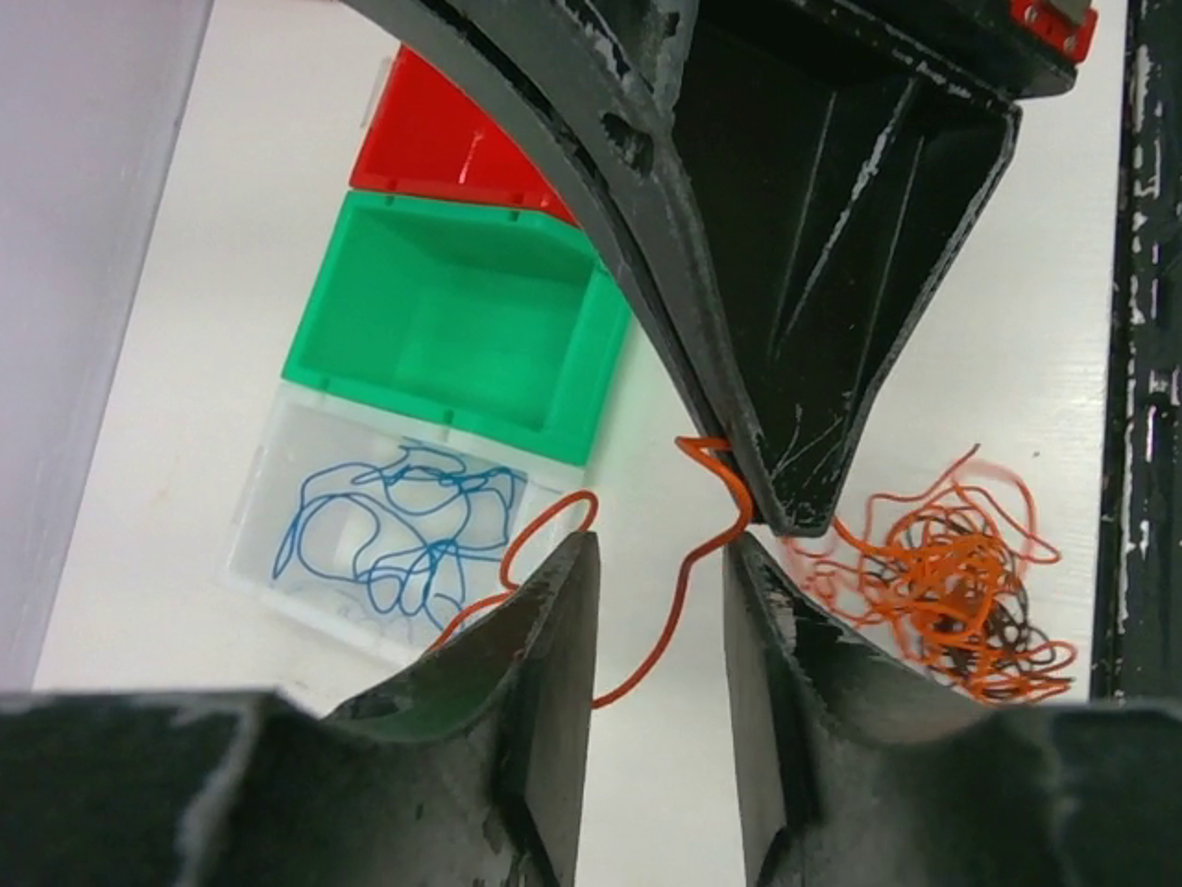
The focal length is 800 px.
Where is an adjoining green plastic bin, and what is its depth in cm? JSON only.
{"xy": [464, 322], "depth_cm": 51.3}
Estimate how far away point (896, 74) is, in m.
0.12
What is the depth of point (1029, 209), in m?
0.41
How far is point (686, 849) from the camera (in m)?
0.40
